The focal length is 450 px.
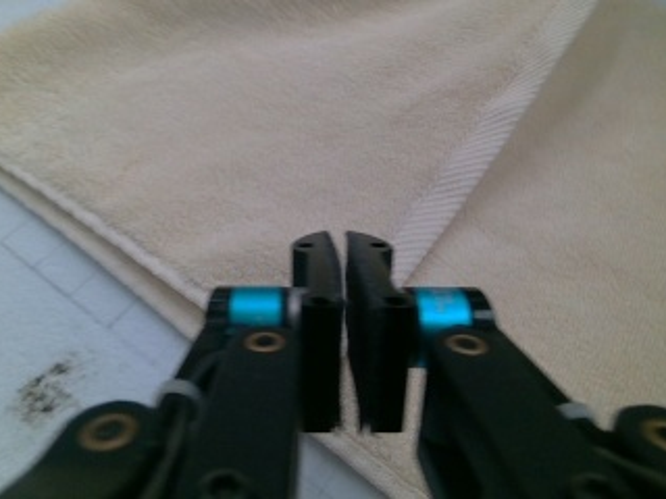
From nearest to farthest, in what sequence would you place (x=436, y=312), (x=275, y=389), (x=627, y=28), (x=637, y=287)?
(x=275, y=389), (x=436, y=312), (x=637, y=287), (x=627, y=28)

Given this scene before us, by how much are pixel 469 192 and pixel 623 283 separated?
0.069 metres

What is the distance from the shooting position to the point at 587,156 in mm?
228

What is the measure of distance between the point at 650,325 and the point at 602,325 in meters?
0.017

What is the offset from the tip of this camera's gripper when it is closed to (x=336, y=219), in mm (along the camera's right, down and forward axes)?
(1, -21, 82)

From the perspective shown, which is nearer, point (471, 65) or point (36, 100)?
point (36, 100)

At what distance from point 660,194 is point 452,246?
0.103 metres

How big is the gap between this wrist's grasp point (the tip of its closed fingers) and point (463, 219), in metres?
0.106

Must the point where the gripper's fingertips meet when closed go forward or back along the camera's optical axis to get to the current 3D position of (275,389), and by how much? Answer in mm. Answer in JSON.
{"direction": "back", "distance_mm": 54}

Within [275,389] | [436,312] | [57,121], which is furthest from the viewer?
[57,121]

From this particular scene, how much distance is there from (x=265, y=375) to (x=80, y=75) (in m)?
0.244

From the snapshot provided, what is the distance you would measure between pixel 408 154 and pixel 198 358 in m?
0.171

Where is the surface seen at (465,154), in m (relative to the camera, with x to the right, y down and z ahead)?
(0.062, -0.045, 0.220)

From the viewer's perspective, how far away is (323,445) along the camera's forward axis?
141 mm

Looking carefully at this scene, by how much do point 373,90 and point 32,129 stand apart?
0.178 meters

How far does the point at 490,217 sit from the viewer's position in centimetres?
20.2

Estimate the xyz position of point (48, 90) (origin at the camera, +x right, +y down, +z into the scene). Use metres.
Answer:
(-0.152, -0.085, 0.228)

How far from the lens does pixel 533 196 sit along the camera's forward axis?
21.1cm

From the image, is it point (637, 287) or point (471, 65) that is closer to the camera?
point (637, 287)

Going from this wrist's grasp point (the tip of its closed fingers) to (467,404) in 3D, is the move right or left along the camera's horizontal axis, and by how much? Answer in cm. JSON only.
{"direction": "right", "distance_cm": 1.8}

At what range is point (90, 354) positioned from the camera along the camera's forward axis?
0.155 m

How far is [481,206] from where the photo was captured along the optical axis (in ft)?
0.676

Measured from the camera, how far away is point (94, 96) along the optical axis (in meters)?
0.232

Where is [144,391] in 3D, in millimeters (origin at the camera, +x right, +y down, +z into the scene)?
(-64, 49, 148)

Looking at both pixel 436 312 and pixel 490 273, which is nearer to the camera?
pixel 436 312

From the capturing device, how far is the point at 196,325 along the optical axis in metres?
0.162

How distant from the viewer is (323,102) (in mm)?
237
